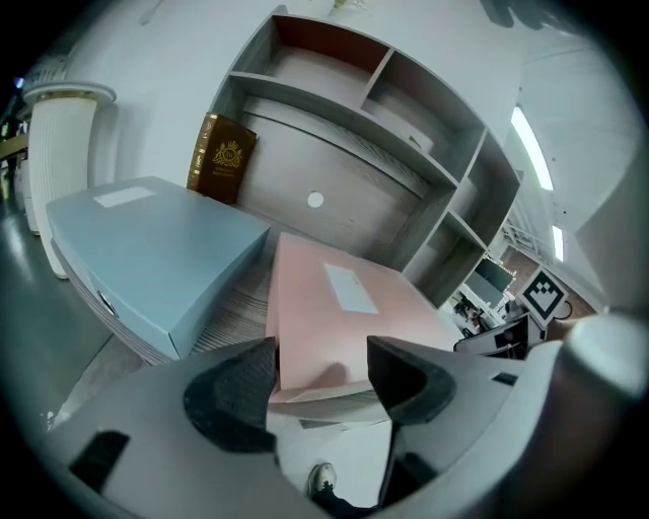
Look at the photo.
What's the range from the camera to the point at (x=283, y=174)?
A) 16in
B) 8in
A) 16in

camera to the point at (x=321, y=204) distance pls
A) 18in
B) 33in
A) 18in

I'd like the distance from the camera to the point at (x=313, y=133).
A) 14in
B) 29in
A) 14in

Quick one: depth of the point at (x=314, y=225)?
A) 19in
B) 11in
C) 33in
A) 19in

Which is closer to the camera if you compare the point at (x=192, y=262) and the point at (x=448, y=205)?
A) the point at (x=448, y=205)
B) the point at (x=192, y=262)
B) the point at (x=192, y=262)

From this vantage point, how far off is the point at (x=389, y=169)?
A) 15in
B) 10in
A) 15in

